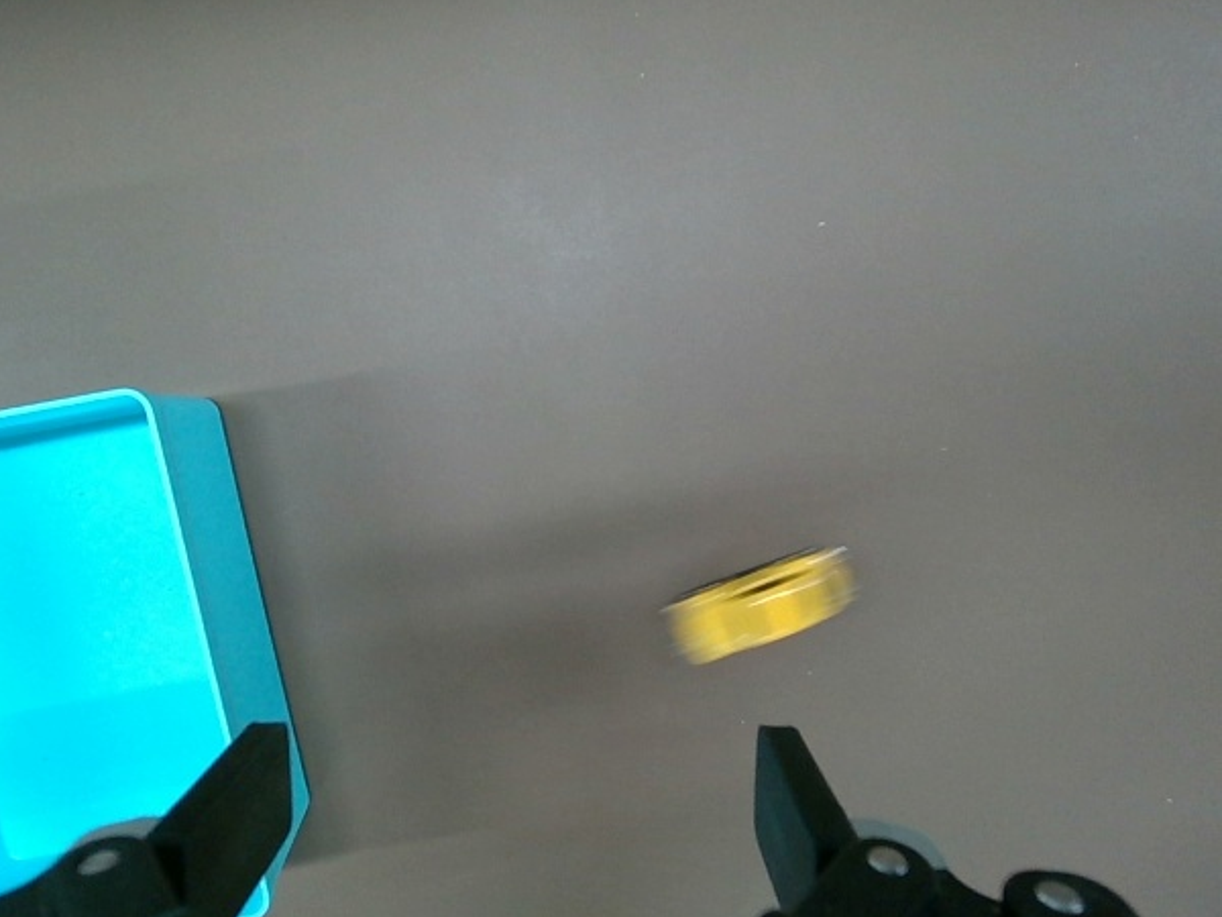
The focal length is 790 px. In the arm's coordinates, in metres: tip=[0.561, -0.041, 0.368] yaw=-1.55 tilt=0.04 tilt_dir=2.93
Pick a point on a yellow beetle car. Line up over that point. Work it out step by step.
Yellow beetle car: at (785, 596)
Going straight down, the gripper lands at: (567, 462)
Offset right in the image: about 0.142 m
Offset up in the image: about -0.087 m
Image right, in the arm's axes = (cos(yaw), sin(yaw)) = (cos(-1.55), sin(-1.55)) = (0.021, -1.000)
Image up, in the arm's axes = (-sin(yaw), cos(yaw)) = (1.000, 0.021)
Move = offset right * image right + offset up * image up = 0.142 * (0.021, -1.000) + (-0.087) * (1.000, 0.021) = (-0.084, -0.144) m
Goal = tip + move = (0.561, -0.041) + (-0.084, -0.144) = (0.477, -0.185) m
Distance to move = sqrt((-0.084)^2 + (-0.144)^2) = 0.167 m
Already lined up (within 0.02 m)? 0.167 >= 0.02, so no
